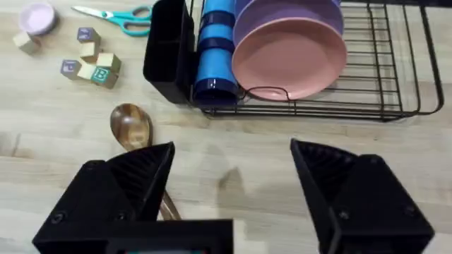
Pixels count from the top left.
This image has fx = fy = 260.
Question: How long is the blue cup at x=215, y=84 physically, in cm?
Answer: Best guess, 9.7cm.

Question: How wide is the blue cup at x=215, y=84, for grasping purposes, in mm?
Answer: Probably around 60mm.

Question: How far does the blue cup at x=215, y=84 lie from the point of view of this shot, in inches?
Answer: Maybe 16.4in.

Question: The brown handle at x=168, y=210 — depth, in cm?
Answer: Close to 44.1cm.

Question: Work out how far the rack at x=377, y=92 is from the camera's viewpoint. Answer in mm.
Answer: The camera is 502mm from the rack at x=377, y=92.

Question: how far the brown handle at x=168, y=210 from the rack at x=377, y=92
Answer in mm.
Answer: Roughly 449mm in a straight line.

